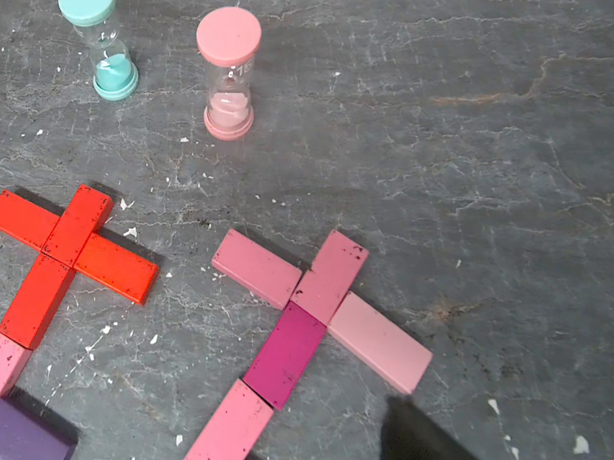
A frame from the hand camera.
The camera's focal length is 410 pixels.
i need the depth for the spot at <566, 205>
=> I'd estimate 37.4 centimetres.
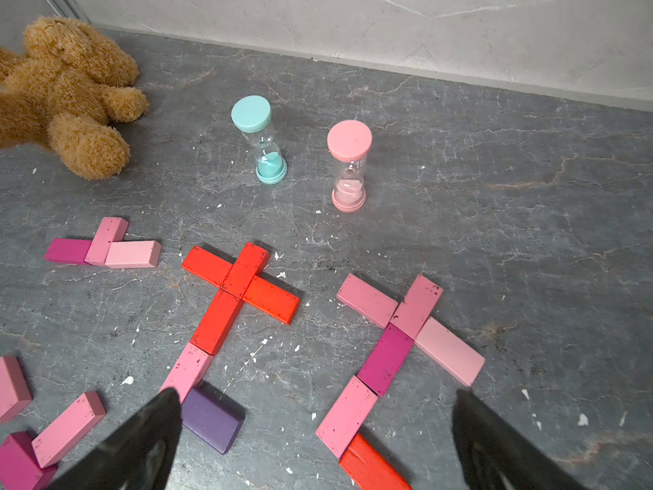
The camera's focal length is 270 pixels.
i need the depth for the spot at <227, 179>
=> I'd estimate 38.7 centimetres.
